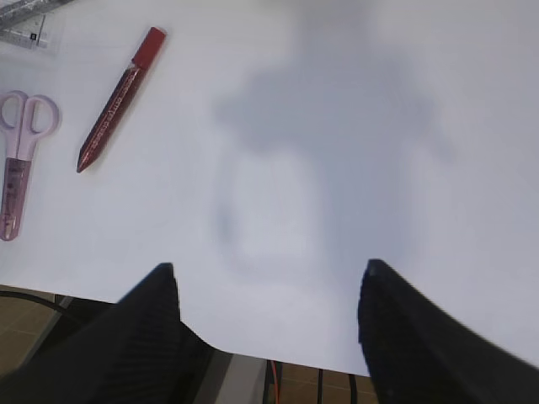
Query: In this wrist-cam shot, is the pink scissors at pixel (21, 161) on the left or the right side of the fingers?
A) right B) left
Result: B)
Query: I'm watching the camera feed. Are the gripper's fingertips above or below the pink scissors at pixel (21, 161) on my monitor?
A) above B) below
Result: B)
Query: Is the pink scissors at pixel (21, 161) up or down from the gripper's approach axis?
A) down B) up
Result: A)
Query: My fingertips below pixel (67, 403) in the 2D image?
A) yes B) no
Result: B)
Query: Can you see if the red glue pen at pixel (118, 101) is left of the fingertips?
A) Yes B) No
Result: A)
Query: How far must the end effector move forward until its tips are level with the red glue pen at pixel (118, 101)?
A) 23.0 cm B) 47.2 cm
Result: A)
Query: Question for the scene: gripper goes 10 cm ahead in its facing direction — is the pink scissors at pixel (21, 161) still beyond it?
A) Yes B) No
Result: A)
